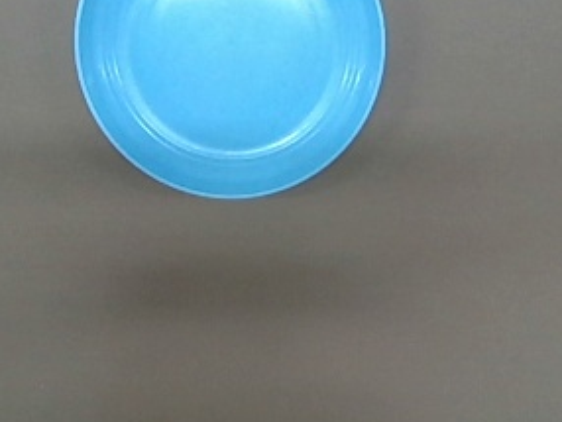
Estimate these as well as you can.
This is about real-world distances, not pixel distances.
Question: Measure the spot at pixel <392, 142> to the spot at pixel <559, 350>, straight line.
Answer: ~21cm.

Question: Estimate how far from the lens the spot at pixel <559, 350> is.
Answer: ~58cm.

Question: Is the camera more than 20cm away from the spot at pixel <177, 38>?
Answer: Yes.

